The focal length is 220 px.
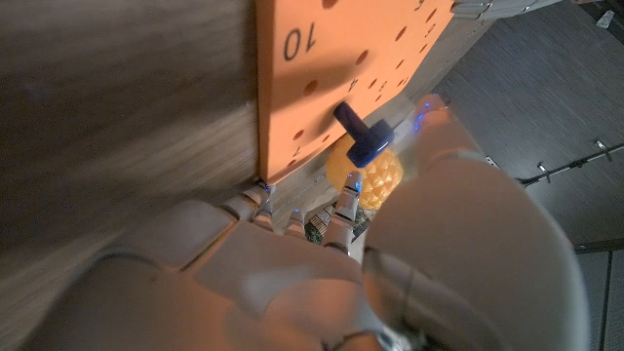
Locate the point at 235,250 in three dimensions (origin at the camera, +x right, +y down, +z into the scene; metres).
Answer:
(-0.024, 0.019, 0.066)

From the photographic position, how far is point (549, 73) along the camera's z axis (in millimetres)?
1282

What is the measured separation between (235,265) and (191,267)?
0.037 ft

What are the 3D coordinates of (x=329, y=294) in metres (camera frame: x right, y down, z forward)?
(0.004, 0.030, 0.063)

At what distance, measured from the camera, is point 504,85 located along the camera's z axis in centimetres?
140.2

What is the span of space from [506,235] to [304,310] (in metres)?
0.06

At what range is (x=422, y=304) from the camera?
0.05 metres

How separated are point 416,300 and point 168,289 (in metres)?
0.06

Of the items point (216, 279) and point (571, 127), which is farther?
point (571, 127)

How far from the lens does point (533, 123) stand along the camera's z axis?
1421mm

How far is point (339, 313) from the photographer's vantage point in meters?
0.06

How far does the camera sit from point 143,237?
0.199 feet

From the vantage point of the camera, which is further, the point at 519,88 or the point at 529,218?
the point at 519,88

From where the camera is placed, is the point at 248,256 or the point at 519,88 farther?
the point at 519,88

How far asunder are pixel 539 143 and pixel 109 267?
6.879 feet

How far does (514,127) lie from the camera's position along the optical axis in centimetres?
148.1

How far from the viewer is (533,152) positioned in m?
1.49

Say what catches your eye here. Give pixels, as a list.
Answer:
- peg toy (322,58)
- blue peg (363,136)
- pineapple (375,180)
